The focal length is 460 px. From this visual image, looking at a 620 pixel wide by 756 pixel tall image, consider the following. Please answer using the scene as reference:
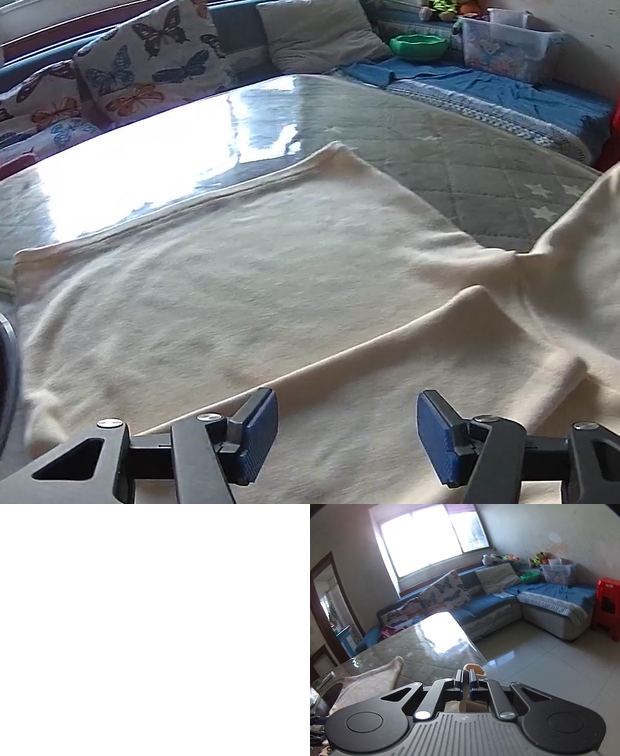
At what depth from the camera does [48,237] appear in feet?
1.12

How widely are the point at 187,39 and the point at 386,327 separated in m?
1.85

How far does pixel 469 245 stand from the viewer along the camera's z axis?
0.27 m

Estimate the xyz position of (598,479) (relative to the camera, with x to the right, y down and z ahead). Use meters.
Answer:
(0.053, 0.041, 0.064)

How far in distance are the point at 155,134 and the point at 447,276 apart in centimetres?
39.9

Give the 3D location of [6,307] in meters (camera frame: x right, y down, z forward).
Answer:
(-0.222, 0.035, 0.275)

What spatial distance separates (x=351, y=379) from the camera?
0.652ft

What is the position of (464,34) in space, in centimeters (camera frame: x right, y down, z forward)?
(68.6, -101.4, 183.7)

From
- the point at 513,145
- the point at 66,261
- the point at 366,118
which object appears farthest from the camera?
the point at 366,118

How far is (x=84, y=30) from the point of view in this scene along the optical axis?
1.81 meters

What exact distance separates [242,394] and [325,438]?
0.144ft

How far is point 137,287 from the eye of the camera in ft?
0.88

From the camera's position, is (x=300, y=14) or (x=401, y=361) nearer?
(x=401, y=361)

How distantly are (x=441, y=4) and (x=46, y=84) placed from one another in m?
1.86

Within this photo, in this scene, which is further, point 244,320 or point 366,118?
point 366,118

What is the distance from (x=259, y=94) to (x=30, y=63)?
1.45 metres

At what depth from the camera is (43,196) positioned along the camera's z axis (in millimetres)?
410

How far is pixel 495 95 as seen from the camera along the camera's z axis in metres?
1.57

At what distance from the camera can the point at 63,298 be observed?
262 millimetres

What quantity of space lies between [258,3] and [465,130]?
6.106 feet

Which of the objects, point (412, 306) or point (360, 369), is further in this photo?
point (412, 306)

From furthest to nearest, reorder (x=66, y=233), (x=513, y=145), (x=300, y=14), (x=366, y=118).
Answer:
(x=300, y=14) → (x=366, y=118) → (x=513, y=145) → (x=66, y=233)

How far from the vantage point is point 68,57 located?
60.23 inches
